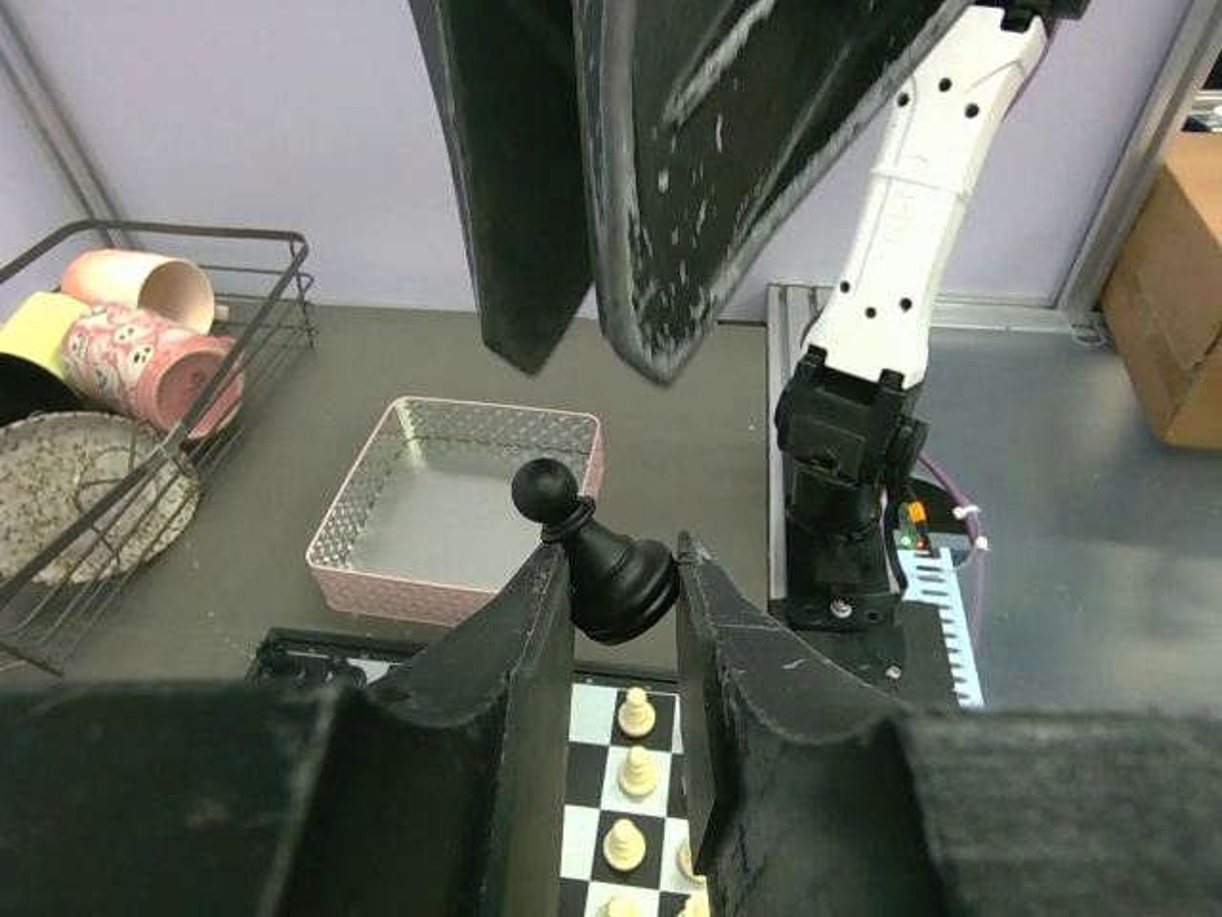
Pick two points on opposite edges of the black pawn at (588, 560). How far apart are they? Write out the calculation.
Physical span ≈ 3.1 cm
Opposite edges: (514, 500), (659, 618)
Span in pixels = √((659 − 514)² + (618 − 500)²) = 187 px
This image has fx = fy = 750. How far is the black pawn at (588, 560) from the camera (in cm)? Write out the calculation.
Depth = focal length × physical span / span in pixels = 750 × 3.1 / 187 = 12.4 cm
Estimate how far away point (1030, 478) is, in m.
0.583
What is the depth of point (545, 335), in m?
0.145
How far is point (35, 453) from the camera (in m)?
0.476
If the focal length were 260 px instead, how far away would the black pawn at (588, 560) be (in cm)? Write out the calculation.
Depth = focal length × physical span / span in pixels = 260 × 3.1 / 187 = 4.3 cm
